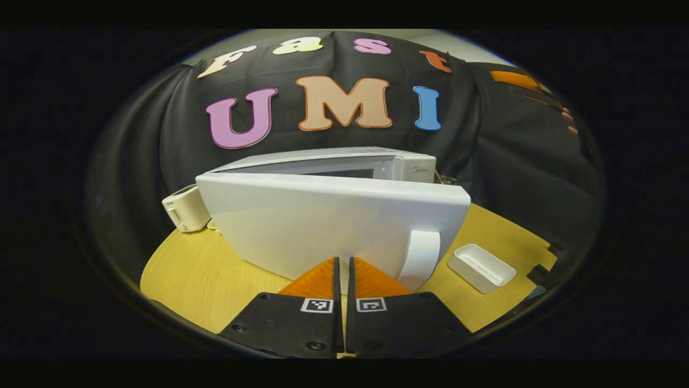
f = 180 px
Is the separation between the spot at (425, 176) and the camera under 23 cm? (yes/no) no
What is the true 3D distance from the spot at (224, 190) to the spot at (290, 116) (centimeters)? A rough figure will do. around 48 cm
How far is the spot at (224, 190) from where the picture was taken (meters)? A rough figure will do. around 0.16 m
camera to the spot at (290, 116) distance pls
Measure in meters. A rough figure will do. around 0.52 m
